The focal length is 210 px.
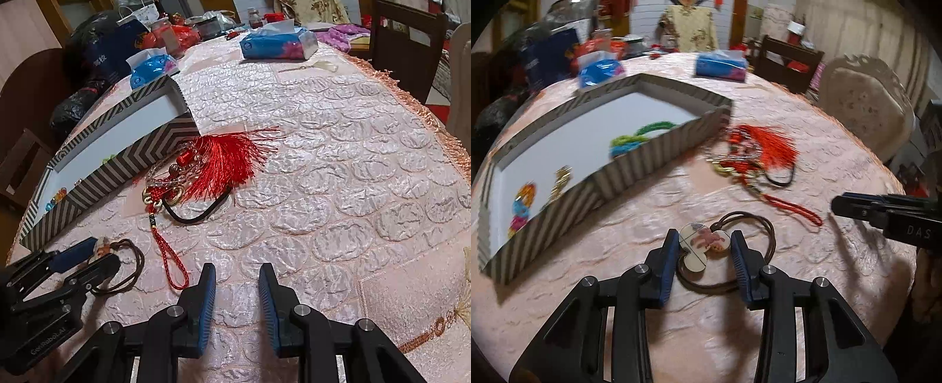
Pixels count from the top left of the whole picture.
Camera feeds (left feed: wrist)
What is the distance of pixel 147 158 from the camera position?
0.222 meters

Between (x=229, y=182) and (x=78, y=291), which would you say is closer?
(x=78, y=291)

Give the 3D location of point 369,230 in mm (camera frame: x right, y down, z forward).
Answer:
(89, 23, 119)

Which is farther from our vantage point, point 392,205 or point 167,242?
point 167,242

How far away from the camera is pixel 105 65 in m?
0.696

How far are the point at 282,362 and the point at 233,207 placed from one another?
0.113 metres

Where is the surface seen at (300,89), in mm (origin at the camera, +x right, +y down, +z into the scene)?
(85, -137, 253)

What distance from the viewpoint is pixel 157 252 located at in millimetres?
156

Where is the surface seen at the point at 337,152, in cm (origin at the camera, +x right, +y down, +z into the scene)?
(8.8, -3.5, 16.8)

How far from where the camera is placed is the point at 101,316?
0.429ft

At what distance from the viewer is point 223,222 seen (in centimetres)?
15.6

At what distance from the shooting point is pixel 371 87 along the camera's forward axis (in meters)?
0.223

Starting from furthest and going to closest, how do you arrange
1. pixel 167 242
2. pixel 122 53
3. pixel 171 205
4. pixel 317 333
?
pixel 122 53 > pixel 171 205 > pixel 167 242 > pixel 317 333

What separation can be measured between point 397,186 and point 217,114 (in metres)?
0.216

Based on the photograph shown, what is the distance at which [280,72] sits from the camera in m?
0.307

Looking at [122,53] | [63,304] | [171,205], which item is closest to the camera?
[63,304]

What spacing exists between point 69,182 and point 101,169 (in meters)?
0.179

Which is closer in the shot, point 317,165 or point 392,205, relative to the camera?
point 392,205

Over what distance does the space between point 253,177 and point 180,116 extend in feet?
0.333

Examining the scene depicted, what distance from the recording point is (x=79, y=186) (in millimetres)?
200

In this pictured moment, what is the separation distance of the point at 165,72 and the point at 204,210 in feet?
1.526

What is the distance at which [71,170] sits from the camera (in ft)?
1.085

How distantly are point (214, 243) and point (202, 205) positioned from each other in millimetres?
37
